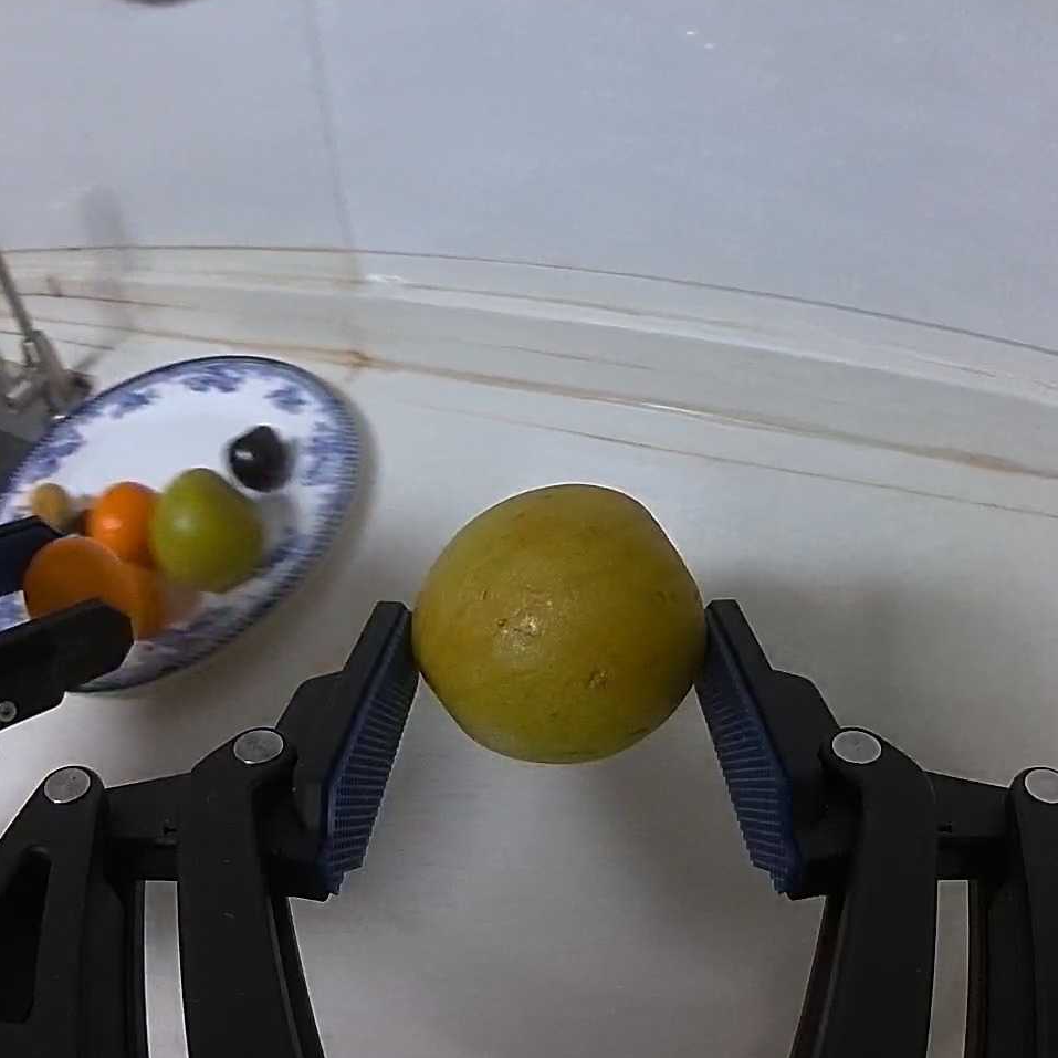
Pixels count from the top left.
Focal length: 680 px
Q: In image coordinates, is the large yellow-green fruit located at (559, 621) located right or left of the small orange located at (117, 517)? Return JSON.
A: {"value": "right"}
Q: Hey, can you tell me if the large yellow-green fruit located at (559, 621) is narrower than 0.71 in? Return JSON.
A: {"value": false}
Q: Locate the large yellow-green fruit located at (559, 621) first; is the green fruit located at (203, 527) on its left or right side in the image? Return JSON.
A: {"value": "left"}
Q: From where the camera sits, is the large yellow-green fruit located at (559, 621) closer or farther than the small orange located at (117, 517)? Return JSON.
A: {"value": "closer"}
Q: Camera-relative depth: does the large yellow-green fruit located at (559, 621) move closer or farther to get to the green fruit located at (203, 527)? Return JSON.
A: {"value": "farther"}
